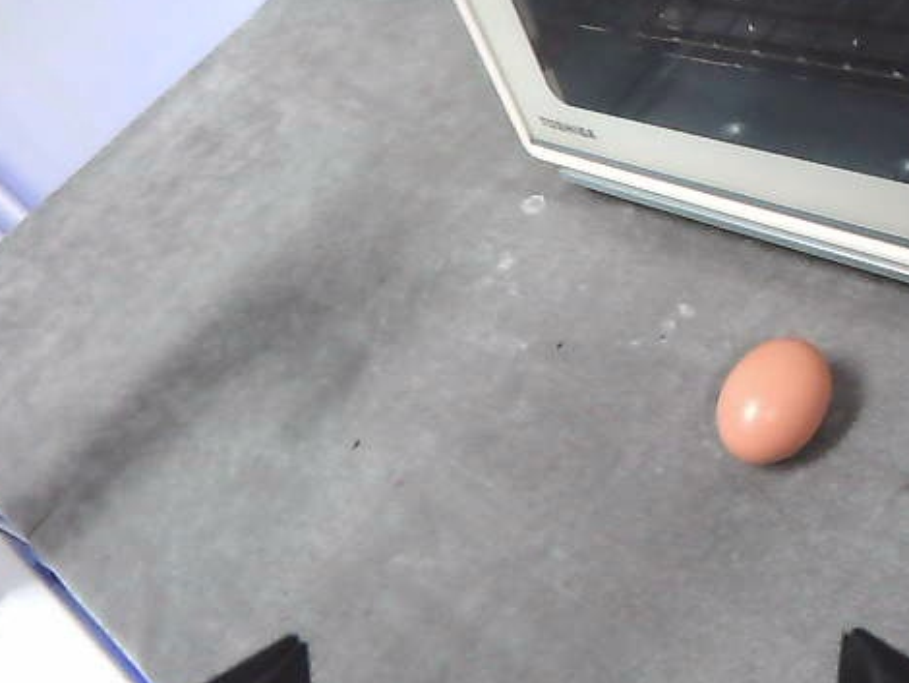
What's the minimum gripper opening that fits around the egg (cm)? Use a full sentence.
The estimated width of the egg is 5.6 cm.
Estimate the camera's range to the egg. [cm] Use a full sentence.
The photo places the egg at a depth of 35.6 cm.
